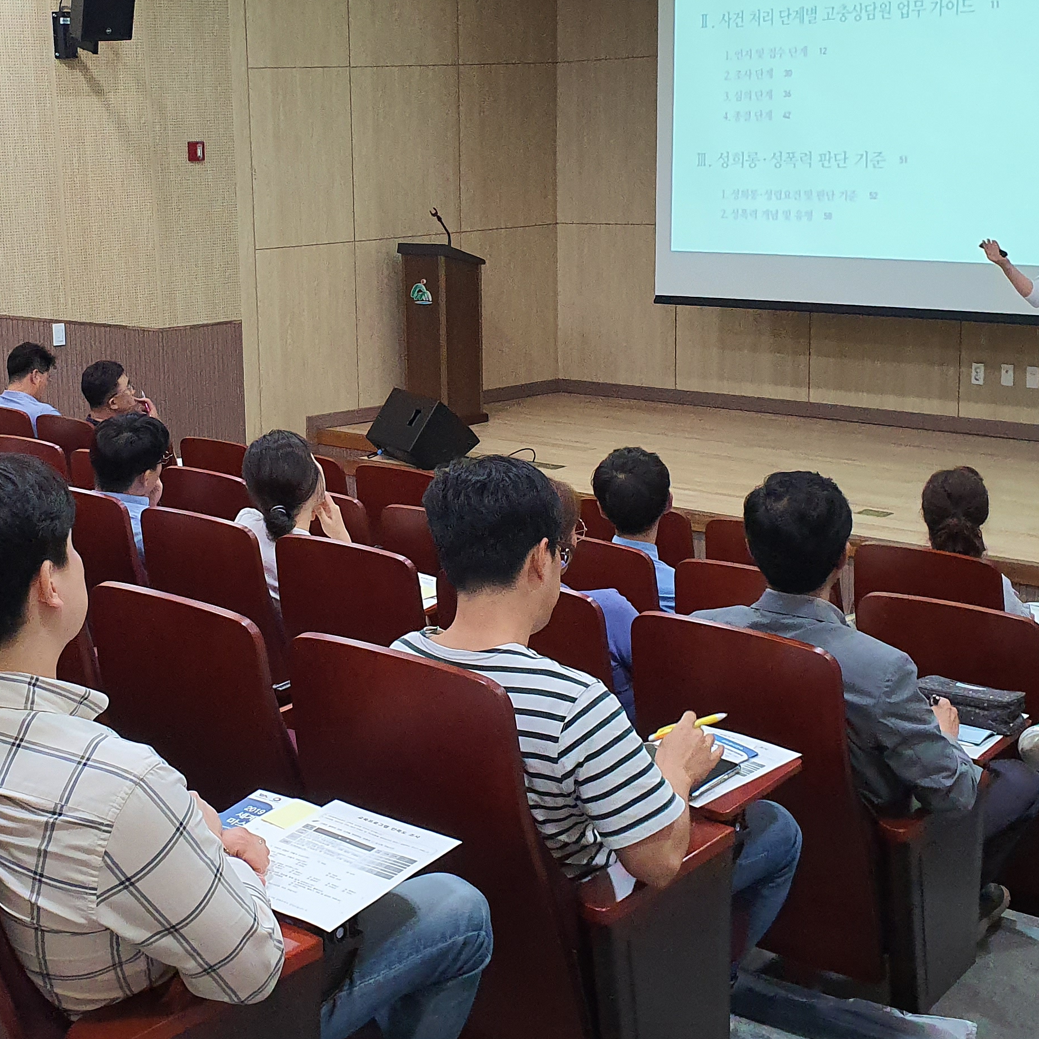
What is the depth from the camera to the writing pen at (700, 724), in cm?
289.0
